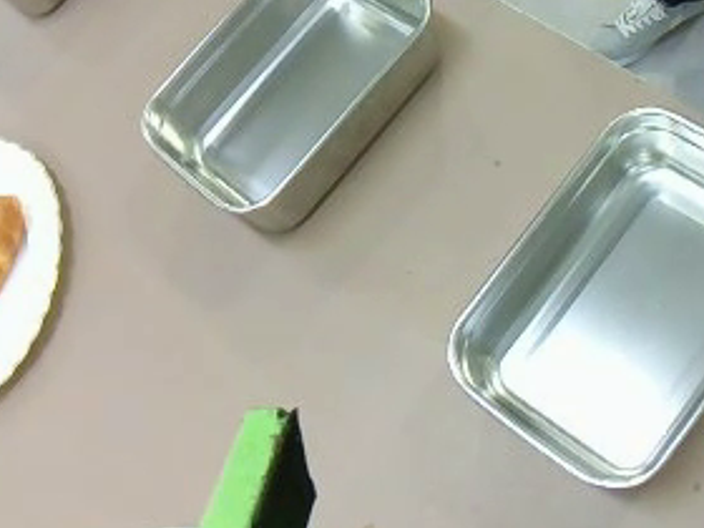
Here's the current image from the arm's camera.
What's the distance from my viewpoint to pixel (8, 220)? around 25.2 in
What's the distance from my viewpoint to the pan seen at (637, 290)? around 19.3 in
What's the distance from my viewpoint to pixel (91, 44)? around 27.7 in
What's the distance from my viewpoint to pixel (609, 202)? around 19.7 in
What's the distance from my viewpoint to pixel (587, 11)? around 63.4 in
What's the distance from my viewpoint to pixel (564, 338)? around 19.6 in
